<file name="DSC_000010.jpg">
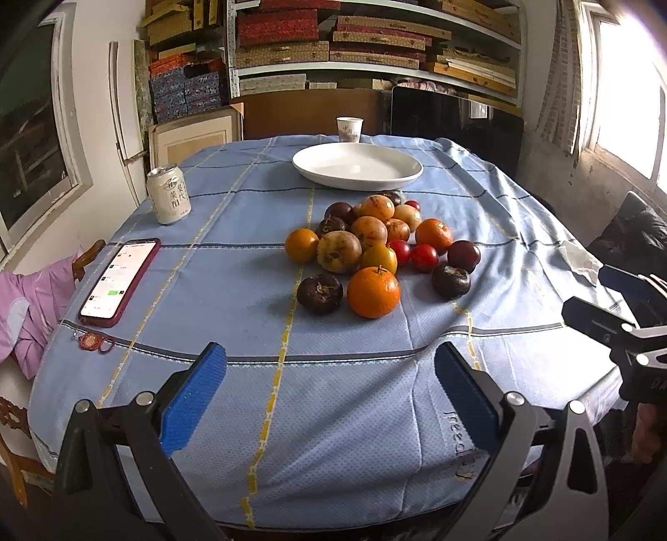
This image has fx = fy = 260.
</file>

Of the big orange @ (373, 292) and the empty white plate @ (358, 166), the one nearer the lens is the big orange.
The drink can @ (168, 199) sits 0.33 m from the camera.
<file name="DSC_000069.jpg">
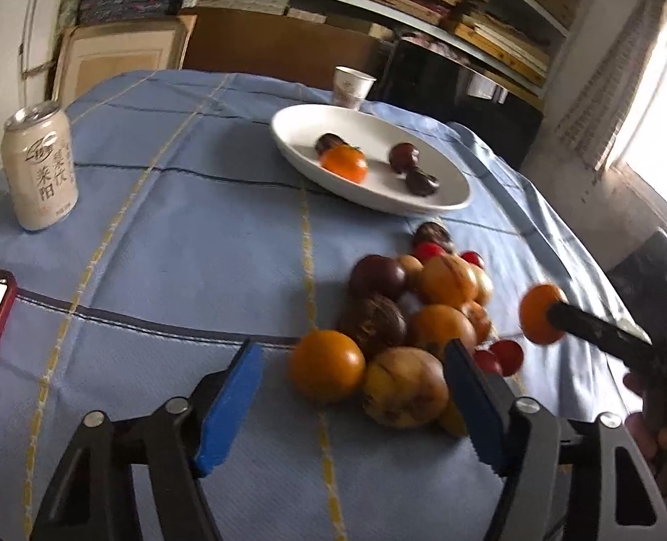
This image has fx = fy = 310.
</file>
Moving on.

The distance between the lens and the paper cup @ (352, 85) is 0.47 m.
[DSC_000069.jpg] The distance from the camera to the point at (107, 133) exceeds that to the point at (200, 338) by 0.11 m.
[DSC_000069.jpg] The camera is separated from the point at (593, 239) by 1.14 m.
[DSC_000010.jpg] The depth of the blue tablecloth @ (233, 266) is 0.28 m.
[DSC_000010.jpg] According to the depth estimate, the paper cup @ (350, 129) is 0.61 m from the camera.
